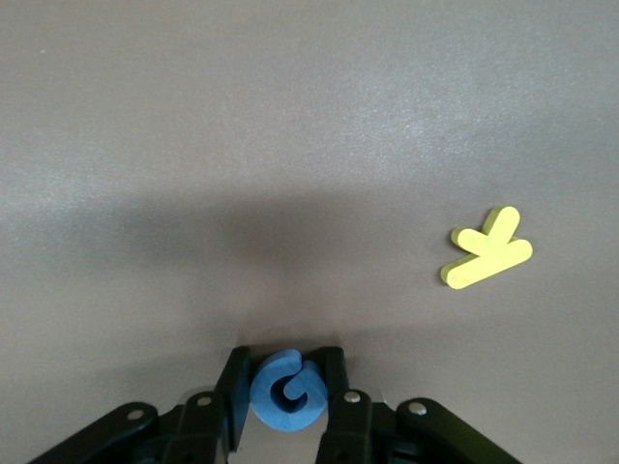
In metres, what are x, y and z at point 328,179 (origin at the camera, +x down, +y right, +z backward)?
(-0.021, 0.006, -0.143)

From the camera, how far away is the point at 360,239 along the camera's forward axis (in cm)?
14.7

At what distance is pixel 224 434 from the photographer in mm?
116

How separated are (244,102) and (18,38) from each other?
0.287ft

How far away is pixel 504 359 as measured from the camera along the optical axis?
0.152 m

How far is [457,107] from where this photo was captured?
13.8 cm

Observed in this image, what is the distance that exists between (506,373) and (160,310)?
14.5cm

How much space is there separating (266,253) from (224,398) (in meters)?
0.054

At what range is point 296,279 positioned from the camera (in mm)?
150

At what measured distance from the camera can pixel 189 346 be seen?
0.155 metres

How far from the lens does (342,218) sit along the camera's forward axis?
5.73 inches

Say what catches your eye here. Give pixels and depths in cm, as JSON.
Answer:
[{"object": "yellow letter", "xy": [486, 248], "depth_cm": 13.9}]

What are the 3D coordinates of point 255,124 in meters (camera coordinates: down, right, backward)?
(-0.041, -0.021, -0.141)

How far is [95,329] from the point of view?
0.155 metres

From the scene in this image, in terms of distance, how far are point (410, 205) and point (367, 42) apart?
62mm
